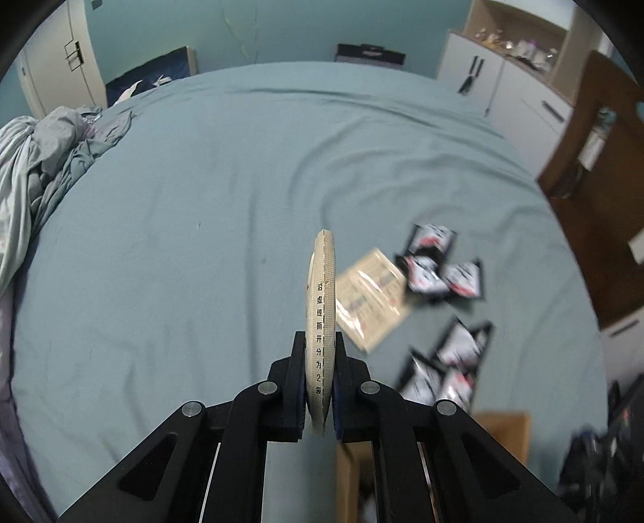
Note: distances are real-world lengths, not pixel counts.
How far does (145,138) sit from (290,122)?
0.34 metres

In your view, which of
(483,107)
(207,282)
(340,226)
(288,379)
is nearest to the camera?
(288,379)

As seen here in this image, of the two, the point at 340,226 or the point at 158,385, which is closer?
the point at 158,385

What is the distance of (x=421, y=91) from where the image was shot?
21.81 inches

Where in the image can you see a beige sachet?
[322,318]

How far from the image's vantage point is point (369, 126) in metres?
0.42

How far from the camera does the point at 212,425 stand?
0.06 m

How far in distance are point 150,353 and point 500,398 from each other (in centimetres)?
41.2

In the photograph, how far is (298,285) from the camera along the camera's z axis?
268 mm

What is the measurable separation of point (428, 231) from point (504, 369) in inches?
8.19

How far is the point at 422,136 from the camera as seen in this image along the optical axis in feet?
1.40

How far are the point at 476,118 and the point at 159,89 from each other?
1050 millimetres

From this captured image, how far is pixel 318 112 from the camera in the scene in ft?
1.44

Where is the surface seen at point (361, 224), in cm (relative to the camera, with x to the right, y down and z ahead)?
(5.4, -6.4, 31.1)

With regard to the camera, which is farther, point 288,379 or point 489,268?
point 489,268

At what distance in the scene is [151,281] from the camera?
0.26 m

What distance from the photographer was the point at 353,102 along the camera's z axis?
1.549 ft

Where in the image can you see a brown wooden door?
[596,173]

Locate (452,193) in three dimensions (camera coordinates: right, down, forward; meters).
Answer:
(0.220, -0.134, 0.355)
